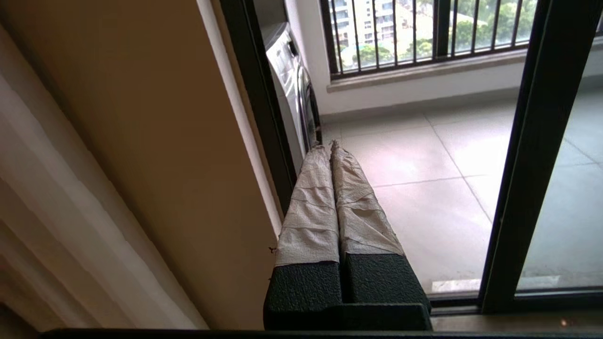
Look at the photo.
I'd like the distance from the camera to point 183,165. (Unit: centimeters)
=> Roughly 53.3 cm.
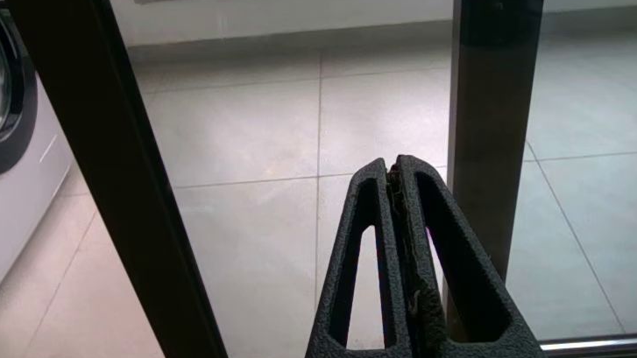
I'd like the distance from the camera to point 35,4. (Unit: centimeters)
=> Roughly 53.6 cm.
